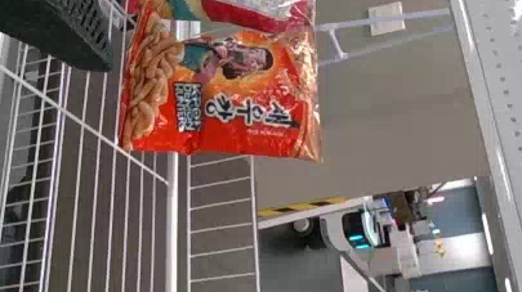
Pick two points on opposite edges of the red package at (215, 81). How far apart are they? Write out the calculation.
True size: about 20.2 cm
Endpoints: (123, 75), (316, 89)
Apparent size = sqrt((316 - 123)^2 + (89 - 75)^2) = 194 px
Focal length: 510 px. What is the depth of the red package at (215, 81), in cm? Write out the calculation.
Depth = focal length * true size / apparent size = 510 * 20.2 / 194 = 53.1 cm
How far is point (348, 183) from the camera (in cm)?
221.3
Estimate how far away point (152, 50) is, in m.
0.525
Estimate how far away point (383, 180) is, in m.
2.222
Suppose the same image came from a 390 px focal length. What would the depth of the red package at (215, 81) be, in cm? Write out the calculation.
Depth = focal length * true size / apparent size = 390 * 20.2 / 194 = 40.6 cm
